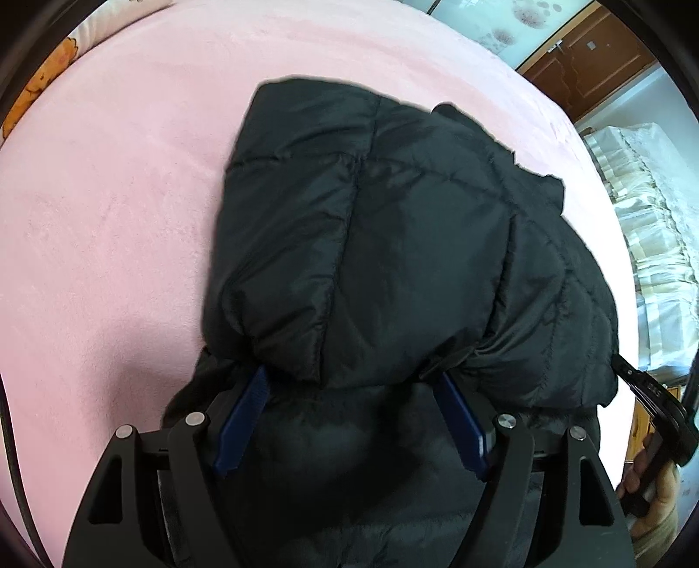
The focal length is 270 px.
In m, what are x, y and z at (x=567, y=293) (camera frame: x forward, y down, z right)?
(0.128, -0.002, 0.134)

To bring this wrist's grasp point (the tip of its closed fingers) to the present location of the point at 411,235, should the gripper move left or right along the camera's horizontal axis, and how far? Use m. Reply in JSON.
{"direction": "right", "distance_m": 0.025}

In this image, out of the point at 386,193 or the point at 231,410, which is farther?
the point at 386,193

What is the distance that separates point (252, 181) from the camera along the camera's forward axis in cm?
11.7

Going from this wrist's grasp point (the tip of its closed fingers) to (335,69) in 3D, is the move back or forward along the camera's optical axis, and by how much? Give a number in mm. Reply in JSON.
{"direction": "forward", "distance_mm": 94}

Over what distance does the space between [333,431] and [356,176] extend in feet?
0.38

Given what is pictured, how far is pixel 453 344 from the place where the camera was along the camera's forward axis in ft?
0.36

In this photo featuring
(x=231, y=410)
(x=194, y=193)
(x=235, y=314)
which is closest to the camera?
(x=231, y=410)

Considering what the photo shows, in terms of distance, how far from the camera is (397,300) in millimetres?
103

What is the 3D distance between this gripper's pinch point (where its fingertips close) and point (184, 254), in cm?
11.3

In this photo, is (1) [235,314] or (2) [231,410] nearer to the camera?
(2) [231,410]

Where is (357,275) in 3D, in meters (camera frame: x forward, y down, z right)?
(0.106, -0.009, 0.003)

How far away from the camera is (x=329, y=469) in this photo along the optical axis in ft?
0.35

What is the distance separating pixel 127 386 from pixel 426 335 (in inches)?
6.20

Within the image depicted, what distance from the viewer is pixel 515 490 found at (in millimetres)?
43

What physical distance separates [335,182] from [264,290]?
5.4 centimetres

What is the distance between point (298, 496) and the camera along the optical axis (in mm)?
100

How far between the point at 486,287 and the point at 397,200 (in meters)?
0.06

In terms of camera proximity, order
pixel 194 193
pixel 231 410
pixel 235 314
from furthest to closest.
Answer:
pixel 194 193 → pixel 235 314 → pixel 231 410

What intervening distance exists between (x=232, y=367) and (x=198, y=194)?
4.43 inches

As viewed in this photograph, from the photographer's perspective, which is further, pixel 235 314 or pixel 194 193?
pixel 194 193

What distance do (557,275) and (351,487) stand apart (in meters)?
0.16

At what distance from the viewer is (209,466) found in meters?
0.06

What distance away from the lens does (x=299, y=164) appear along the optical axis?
4.41 inches

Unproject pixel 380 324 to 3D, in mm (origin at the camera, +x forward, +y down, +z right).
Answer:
(102, 10, 12)

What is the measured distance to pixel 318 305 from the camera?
98mm

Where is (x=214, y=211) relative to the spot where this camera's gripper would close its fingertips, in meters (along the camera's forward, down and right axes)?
(0.018, -0.088, -0.084)
